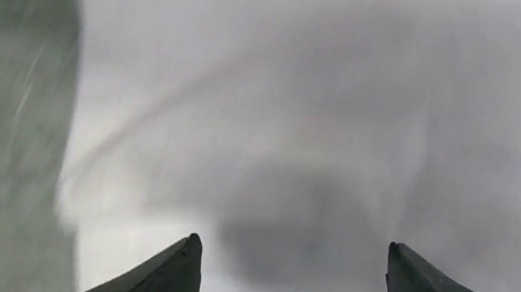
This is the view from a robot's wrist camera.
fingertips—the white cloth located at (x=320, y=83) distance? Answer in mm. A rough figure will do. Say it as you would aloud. fifty-six millimetres
